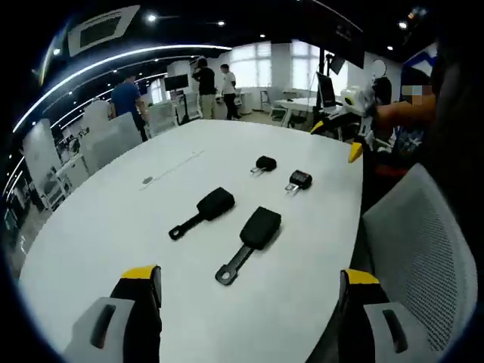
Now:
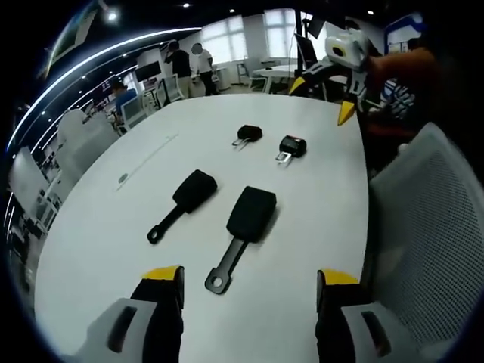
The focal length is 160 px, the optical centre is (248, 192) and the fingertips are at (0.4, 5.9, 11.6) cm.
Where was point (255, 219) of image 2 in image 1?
[263, 232]
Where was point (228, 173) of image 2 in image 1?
[245, 194]
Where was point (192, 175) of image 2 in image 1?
[215, 190]
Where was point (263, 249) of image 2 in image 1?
[266, 257]
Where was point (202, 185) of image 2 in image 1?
[223, 200]
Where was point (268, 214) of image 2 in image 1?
[273, 230]
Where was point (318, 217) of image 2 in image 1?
[314, 237]
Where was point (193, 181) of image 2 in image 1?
[216, 196]
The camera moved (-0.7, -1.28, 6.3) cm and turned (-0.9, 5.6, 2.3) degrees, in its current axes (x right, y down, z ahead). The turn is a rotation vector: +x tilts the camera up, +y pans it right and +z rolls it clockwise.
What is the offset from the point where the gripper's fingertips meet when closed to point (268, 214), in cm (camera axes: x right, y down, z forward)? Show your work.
Same point in image 1: (273, 230)
Lens distortion: too large to triangulate
Depth ~ 20.5 cm
Right of the camera = (x - centre x) * depth / focal length = (268 - 248) * 20.5 / 160 = 2.6 cm
Down from the camera = (y - centre y) * depth / focal length = (214 - 192) * 20.5 / 160 = 2.8 cm
From the fingertips = (right, down, depth) - fingertips = (2.6, 2.8, 20.5) - (0.4, 5.9, 11.6) = (2.2, -3.1, 8.9) cm
Between the fingers? no
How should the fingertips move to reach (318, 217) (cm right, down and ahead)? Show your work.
Same point in image 1: (314, 237)
Lens distortion: small
Without the rotation = (314, 237) rotated by (0.9, -5.6, -2.3) degrees = (298, 231)
Parallax in x = 298 - 318 = -20 px
Pixels from centre = 298 - 248 = 50 px
Depth = (focal length * move right - pixels from centre * move ahead) / parallax = (160 * (-0.7) - 50 * 6.3) / (-20) = (-112 - 315) / (-20) = -427 / (-20) = 21.4 cm
Right of the camera ~ 10.1 cm
Down from the camera ~ 3.6 cm
From the fingertips = (right, down, depth) - fingertips = (10.1, 3.6, 21.4) - (0.4, 5.9, 11.6) = (9.7, -2.3, 9.8) cm
Between the fingers? no
